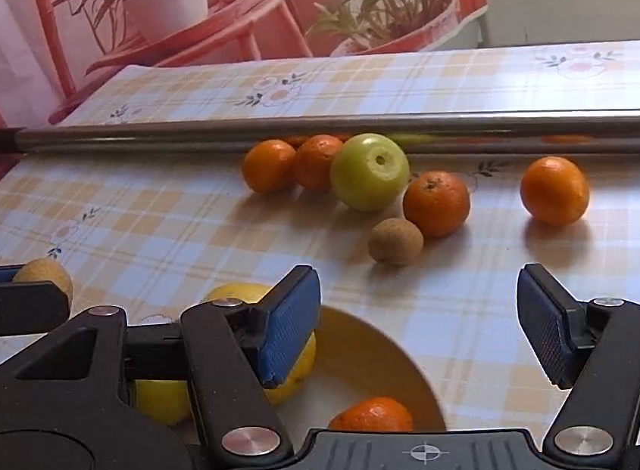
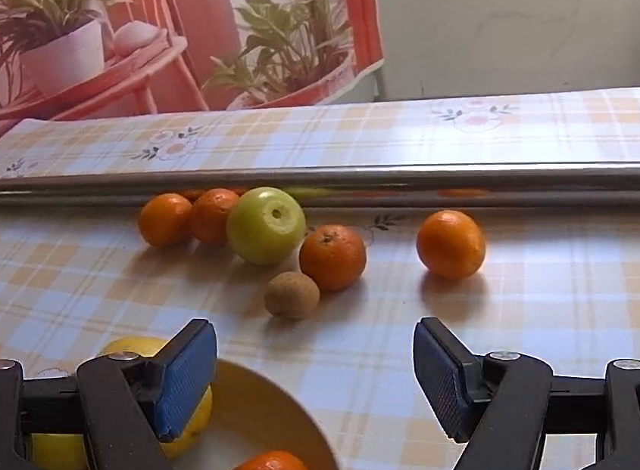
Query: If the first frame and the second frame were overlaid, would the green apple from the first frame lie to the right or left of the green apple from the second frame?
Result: right
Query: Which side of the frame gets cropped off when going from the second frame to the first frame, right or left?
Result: right
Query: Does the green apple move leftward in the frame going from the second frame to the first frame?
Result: no
